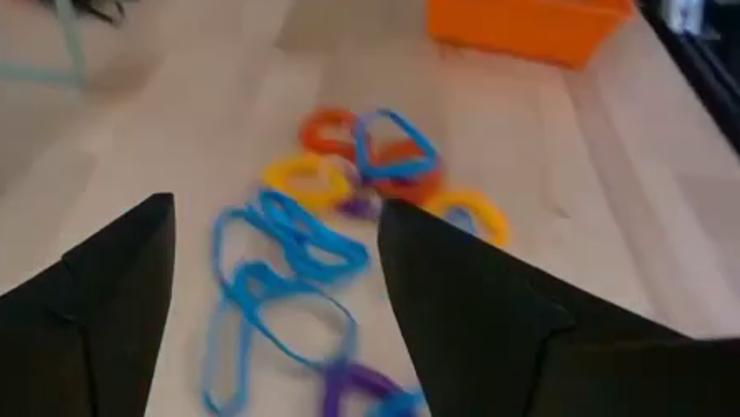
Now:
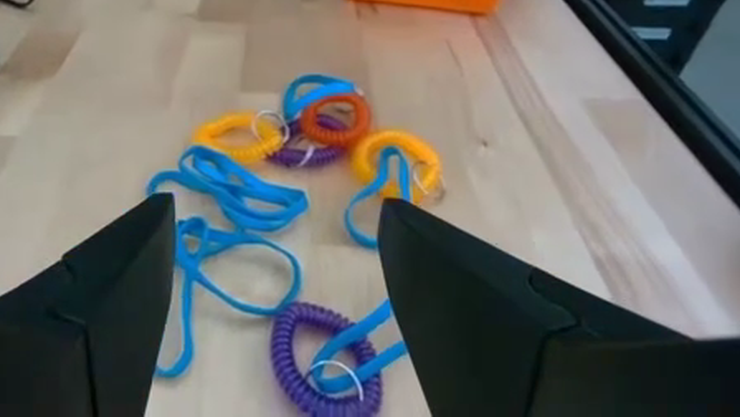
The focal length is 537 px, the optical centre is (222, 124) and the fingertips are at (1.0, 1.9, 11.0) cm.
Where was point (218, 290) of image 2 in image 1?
[275, 337]
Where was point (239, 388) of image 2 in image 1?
out of view
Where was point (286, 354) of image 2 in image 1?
[334, 409]
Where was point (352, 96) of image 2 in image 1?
[425, 148]
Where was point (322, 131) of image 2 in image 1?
[392, 183]
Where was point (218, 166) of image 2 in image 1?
[285, 210]
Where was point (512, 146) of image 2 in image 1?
[591, 220]
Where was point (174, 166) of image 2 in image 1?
[242, 205]
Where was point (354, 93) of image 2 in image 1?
[427, 144]
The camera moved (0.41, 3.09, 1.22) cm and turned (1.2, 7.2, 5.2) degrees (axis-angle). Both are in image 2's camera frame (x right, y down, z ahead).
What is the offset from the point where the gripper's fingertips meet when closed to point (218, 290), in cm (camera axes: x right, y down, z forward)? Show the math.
Match in image 1: (275, 337)
Lens distortion: small
With the camera's turn undone = (275, 337) rotated by (-1.2, -7.2, -5.2) degrees = (227, 346)
Parallax in y = 346 - 290 = 56 px
Pixels from centre = 346 - 124 = 222 px
Depth = (focal length · move down - pixels from centre · move ahead) / parallax = (537 · 3.09 - 222 · 1.22) / 56 = (1659.33 - 270.84) / 56 = 1388.49 / 56 = 24.8 cm
Right of the camera = (x - centre x) · depth / focal length = (218 - 222) · 24.8 / 537 = -0.2 cm
Down from the camera = (y - centre y) · depth / focal length = (290 - 124) · 24.8 / 537 = 7.7 cm
From the fingertips = (right, down, depth) - fingertips = (-0.2, 7.7, 24.8) - (1.0, 1.9, 11.0) = (-1.2, 5.8, 13.8) cm
Between the fingers? no
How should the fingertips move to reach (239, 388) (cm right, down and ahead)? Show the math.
Match in image 1: out of view, so can't triangulate
Depth by eye ≈ 21.2 cm
Right of the camera = (x - centre x) · depth / focal length = (239 - 222) · 21.2 / 537 = 0.7 cm
Down from the camera = (y - centre y) · depth / focal length = (388 - 124) · 21.2 / 537 = 10.4 cm
From the fingertips = (right, down, depth) - fingertips = (0.7, 10.4, 21.2) - (1.0, 1.9, 11.0) = (-0.3, 8.5, 10.2) cm
Between the fingers? no
